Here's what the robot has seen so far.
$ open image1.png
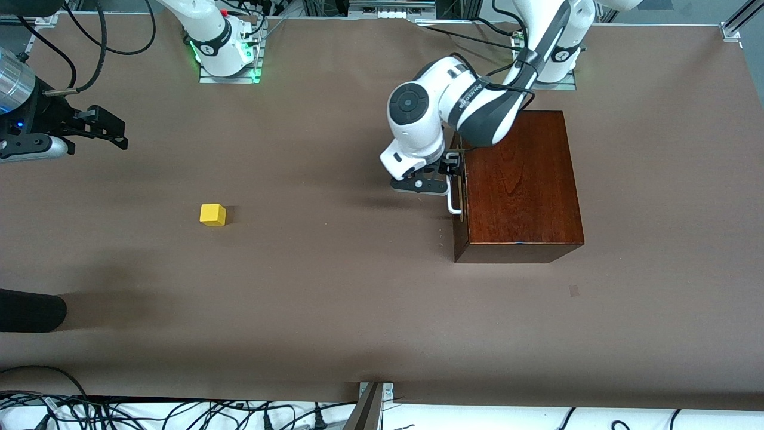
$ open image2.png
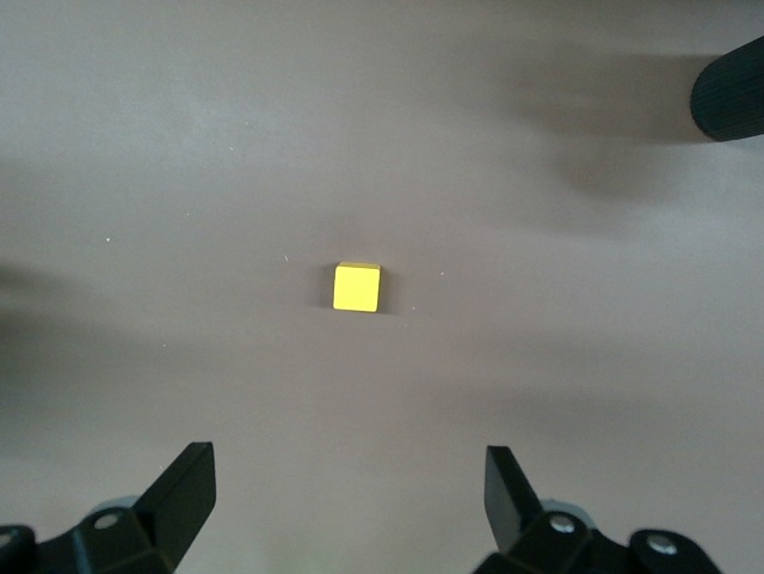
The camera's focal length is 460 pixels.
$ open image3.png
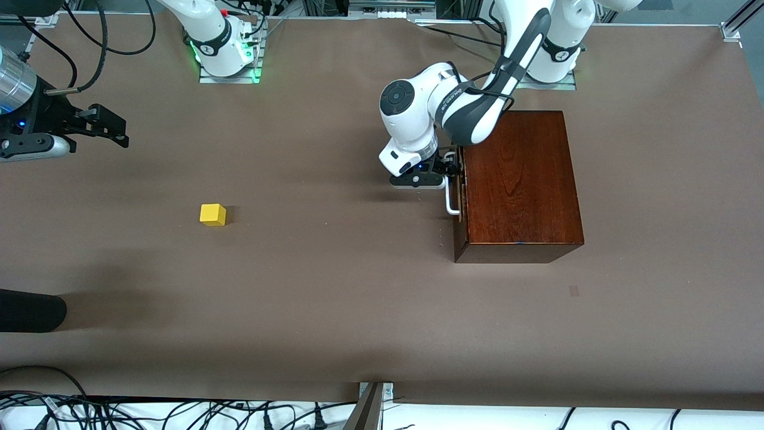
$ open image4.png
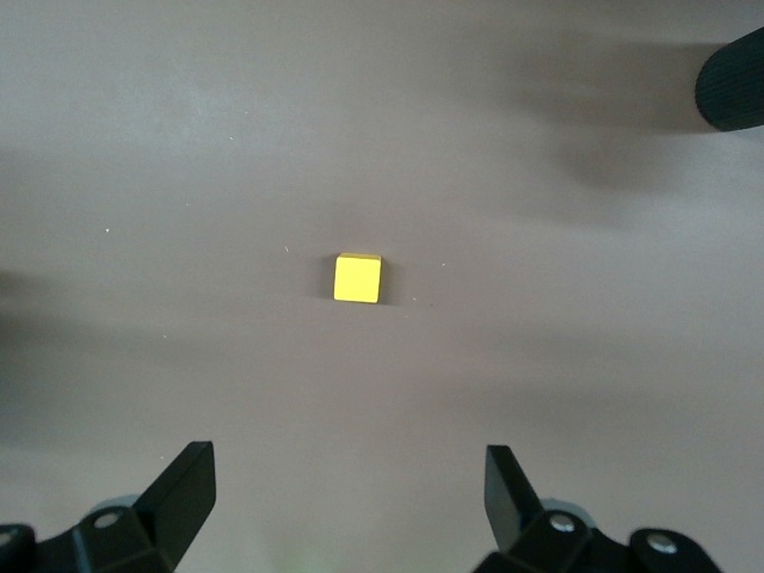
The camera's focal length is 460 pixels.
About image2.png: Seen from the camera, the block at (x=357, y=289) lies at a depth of 52.4cm.
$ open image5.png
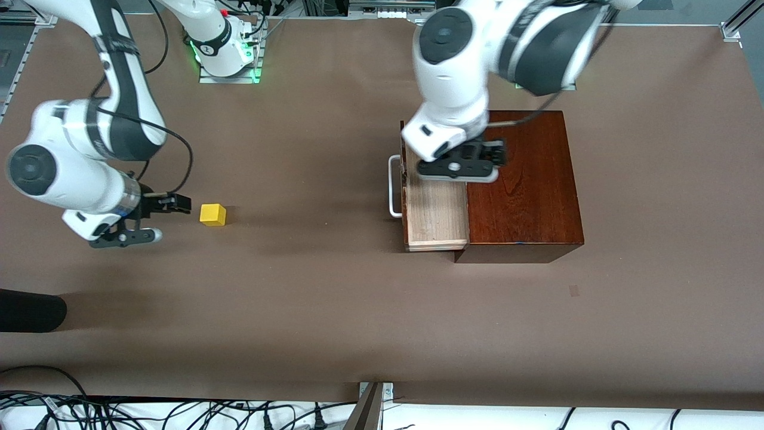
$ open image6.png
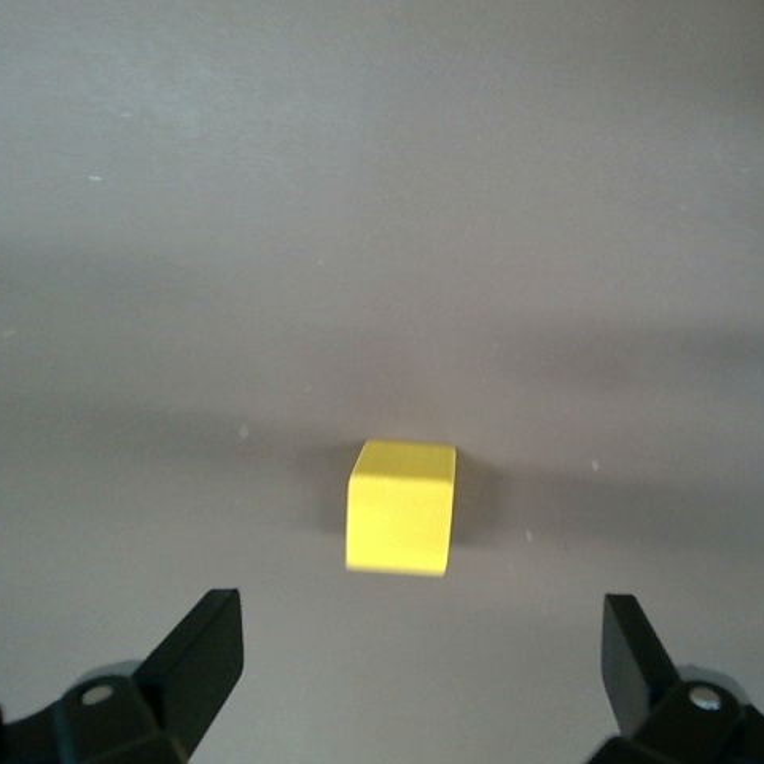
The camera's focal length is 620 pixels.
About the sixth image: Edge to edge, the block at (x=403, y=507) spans 5.1cm.
